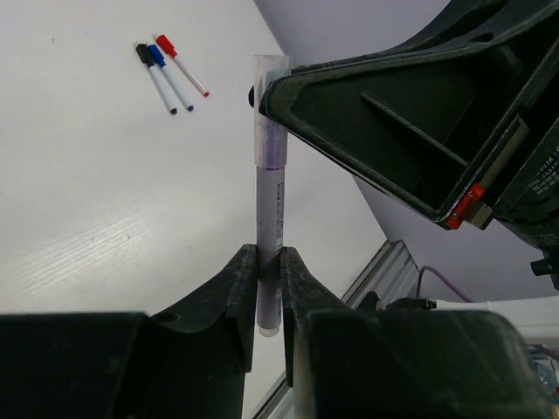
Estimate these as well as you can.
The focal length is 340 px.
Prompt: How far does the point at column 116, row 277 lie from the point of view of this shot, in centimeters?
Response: 36.0 cm

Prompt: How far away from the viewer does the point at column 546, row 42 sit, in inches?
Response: 4.8 in

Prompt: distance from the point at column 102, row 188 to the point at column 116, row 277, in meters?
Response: 0.102 m

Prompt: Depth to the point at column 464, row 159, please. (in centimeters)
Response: 13.3 cm

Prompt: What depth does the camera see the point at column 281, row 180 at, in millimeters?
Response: 133 mm

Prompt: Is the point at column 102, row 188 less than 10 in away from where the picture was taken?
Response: No

